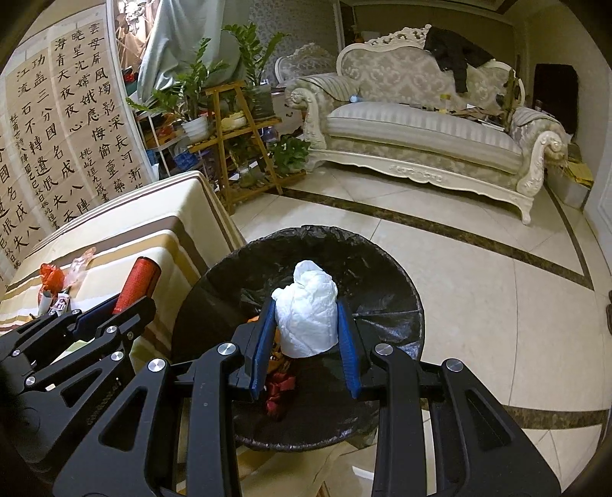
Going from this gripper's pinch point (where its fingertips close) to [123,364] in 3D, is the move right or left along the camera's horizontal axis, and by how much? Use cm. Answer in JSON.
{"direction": "left", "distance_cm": 7.8}

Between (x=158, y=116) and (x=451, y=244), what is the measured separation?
1934 mm

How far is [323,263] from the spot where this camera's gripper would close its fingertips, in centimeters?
21.4

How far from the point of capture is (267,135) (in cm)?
187.4

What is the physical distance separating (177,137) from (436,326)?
1.689 meters

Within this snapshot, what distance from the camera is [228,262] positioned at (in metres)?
0.314

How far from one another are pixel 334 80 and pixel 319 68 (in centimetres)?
186.3

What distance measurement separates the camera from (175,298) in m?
0.235

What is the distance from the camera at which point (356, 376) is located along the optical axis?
6.8 centimetres

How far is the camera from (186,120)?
109.7cm

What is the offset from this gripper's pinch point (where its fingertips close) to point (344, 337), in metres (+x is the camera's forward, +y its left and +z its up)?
(-0.039, -0.014, 0.000)

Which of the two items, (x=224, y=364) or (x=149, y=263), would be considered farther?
(x=149, y=263)

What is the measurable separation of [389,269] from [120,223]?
0.406 meters

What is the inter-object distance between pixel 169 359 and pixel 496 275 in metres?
1.195

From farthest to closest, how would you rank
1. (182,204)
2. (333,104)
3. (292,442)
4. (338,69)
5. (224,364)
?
(338,69), (333,104), (182,204), (292,442), (224,364)

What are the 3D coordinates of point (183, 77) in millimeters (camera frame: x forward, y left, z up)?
(892, 666, 909)

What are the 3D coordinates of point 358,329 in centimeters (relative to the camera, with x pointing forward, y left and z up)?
(9.2, -2.1, -3.4)

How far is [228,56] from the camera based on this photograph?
3.766 ft

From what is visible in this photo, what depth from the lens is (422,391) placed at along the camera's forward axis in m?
0.060

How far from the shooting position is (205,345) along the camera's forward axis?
254 millimetres

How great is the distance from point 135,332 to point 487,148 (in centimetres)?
146.9

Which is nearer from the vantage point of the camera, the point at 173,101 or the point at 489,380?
the point at 489,380

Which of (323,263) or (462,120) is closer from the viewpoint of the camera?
(323,263)

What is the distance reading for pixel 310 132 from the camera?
4.923 ft

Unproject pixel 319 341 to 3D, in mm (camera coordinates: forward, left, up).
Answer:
(105, -6, -45)

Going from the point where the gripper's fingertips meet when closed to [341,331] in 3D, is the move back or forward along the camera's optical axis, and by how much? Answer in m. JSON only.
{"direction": "back", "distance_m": 0.033}

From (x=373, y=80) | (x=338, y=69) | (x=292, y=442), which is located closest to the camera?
(x=292, y=442)
